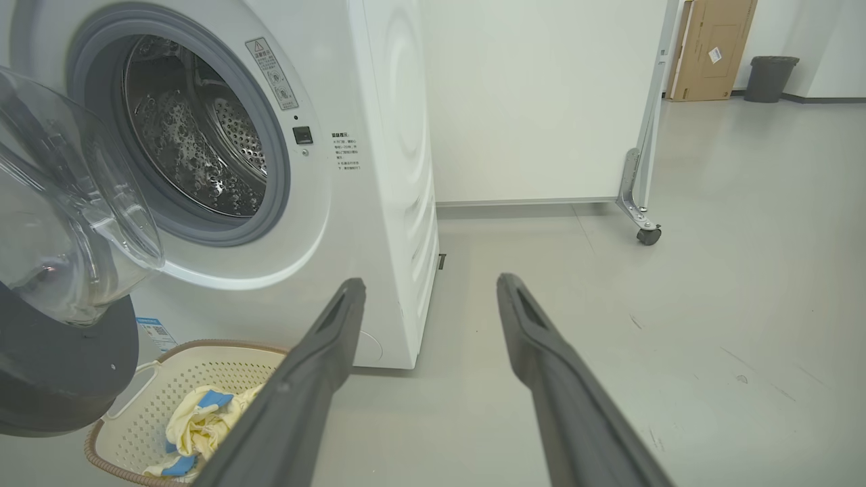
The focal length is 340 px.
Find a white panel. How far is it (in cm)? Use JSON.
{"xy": [542, 101], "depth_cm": 93.5}
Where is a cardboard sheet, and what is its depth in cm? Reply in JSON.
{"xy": [711, 47], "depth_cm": 226.8}
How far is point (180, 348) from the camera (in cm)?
57.2
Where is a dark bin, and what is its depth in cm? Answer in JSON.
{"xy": [772, 78], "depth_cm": 226.0}
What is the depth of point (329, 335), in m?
0.09
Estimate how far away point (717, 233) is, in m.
0.95
